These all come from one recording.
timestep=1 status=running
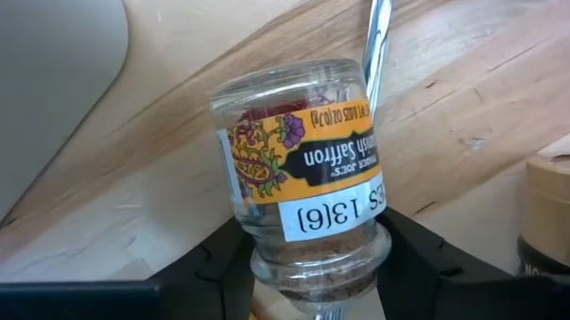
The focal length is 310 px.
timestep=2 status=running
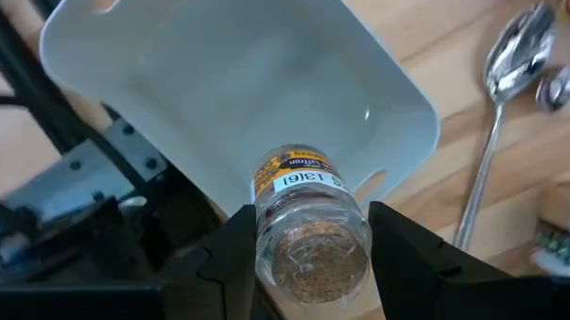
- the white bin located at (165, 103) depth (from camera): 9.6 inches
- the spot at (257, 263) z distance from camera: 3.8 inches
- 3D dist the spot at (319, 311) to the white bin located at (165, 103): 9.1 inches
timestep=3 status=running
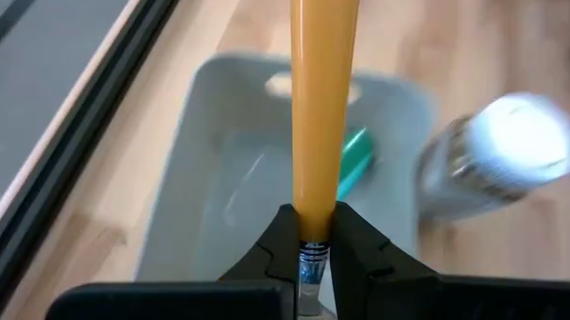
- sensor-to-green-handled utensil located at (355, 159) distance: 8.7 inches
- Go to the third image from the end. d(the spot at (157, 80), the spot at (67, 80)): 1.2 inches
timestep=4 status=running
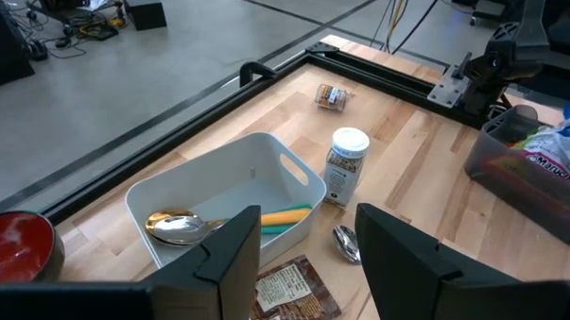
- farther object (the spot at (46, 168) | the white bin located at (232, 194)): the spot at (46, 168)
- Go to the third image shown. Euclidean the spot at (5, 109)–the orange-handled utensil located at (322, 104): 59.1 inches
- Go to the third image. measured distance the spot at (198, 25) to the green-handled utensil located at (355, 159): 7.3 inches
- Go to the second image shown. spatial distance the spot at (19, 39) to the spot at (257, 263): 10.5 inches
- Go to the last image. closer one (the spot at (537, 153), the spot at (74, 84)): the spot at (537, 153)
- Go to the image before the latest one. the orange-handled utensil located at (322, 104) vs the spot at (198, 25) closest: the orange-handled utensil located at (322, 104)
